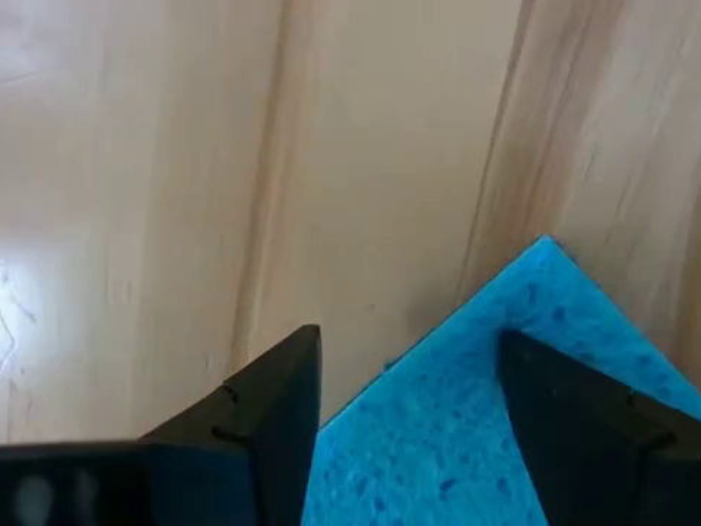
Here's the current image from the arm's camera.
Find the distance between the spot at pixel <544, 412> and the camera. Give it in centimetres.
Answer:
Approximately 8 cm.
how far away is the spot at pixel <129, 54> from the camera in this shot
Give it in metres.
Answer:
Approximately 0.10 m.
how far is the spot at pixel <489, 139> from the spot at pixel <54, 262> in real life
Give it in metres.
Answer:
Approximately 0.10 m.
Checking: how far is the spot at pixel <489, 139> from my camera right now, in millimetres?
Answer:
Approximately 88 mm.
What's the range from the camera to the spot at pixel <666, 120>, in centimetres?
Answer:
Approximately 8 cm.
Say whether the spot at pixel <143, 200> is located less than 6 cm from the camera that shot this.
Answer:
No.
